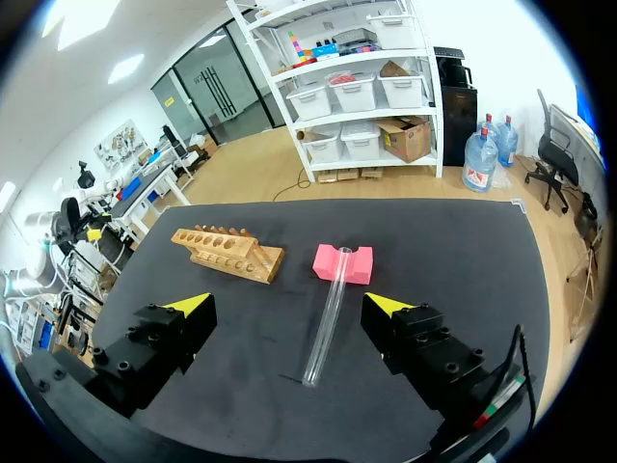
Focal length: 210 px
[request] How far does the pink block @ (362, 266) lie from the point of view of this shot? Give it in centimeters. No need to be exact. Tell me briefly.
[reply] The distance from the camera to the pink block @ (362, 266) is 26 cm.
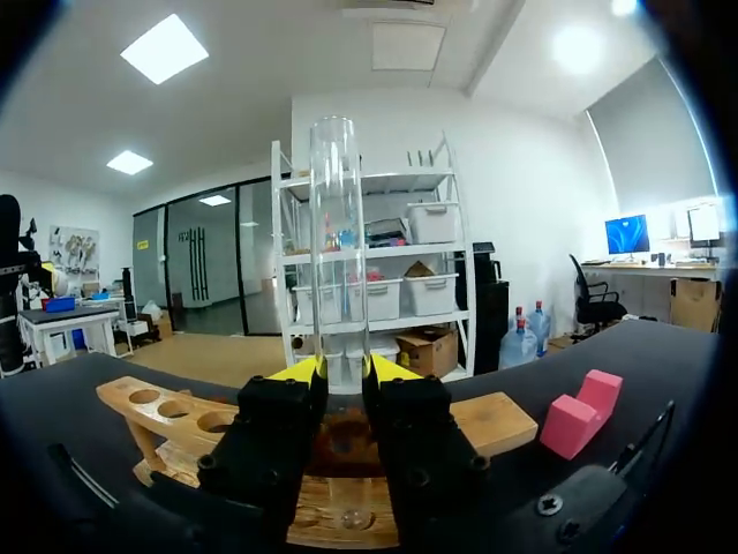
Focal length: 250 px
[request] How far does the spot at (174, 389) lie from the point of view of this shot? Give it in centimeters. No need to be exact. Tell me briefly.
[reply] The distance from the camera to the spot at (174, 389) is 24 cm.
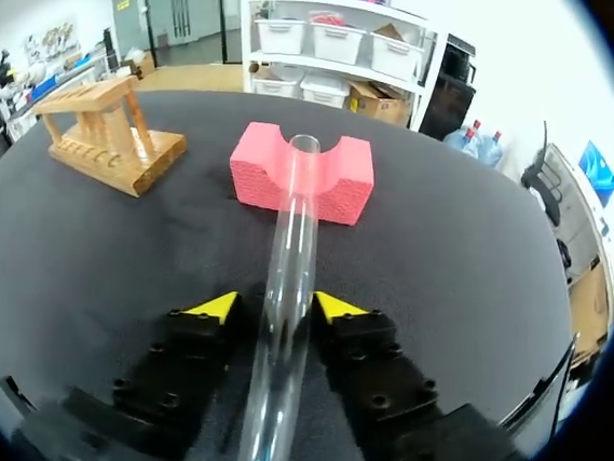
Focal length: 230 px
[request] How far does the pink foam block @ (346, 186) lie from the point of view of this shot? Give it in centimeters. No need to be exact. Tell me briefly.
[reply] The distance from the camera to the pink foam block @ (346, 186) is 12 cm.
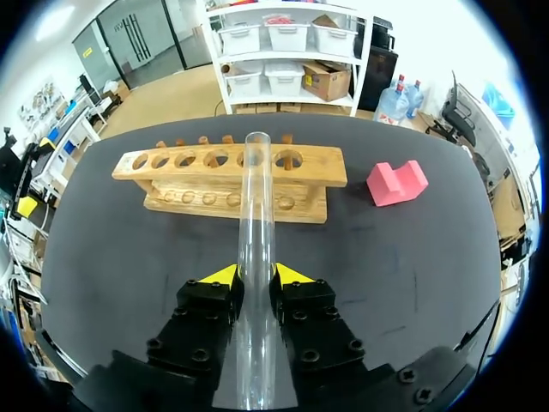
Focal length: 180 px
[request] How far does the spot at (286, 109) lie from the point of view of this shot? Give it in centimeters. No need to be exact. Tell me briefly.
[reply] The distance from the camera to the spot at (286, 109) is 143 cm.
